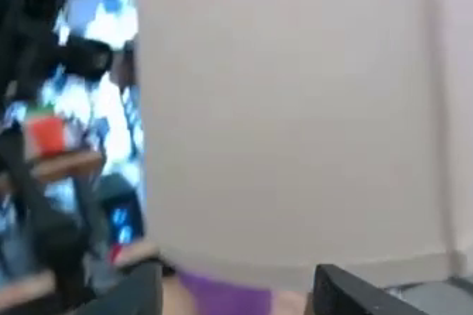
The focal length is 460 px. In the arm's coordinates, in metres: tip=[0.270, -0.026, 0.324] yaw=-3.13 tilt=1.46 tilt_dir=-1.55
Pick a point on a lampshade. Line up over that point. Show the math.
Lampshade: pixel (324, 116)
Where the gripper would land: below the image
Offset right in the image ≈ 0.043 m
Offset up in the image ≈ 0.116 m
Image right, in the arm's axes = (cos(yaw), sin(yaw)) = (cos(-3.13), sin(-3.13)) = (-1.000, -0.012)
Image up, in the arm's axes = (-sin(yaw), cos(yaw)) = (0.012, -1.000)
Move = offset right × image right + offset up × image up = 0.043 × (-1.000, -0.012) + 0.116 × (0.012, -1.000) = (-0.042, -0.117) m
Goal = tip + move = (0.270, -0.026) + (-0.042, -0.117) = (0.228, -0.143) m
Distance to move = √((-0.042)² + (-0.117)²) = 0.124 m
Lined up before the move (within 0.02 m)? 0.124 ≥ 0.02, so no
